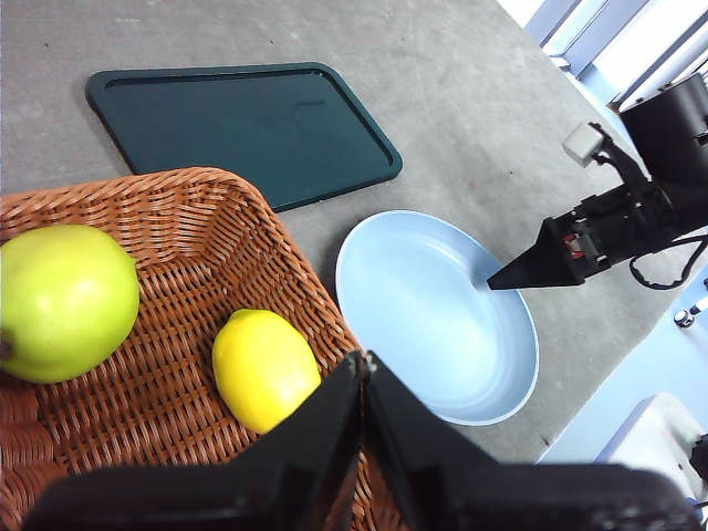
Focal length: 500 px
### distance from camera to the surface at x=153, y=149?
399 mm.

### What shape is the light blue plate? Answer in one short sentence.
The plate is round.

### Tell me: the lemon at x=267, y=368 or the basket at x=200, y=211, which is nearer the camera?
The lemon.

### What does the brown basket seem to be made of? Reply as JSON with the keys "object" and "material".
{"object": "basket", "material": "woven wicker"}

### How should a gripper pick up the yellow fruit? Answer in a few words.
Gently, around its sides, without squeezing hard.

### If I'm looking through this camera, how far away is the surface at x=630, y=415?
501 mm.

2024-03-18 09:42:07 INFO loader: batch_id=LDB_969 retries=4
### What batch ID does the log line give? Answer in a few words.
LDB_969

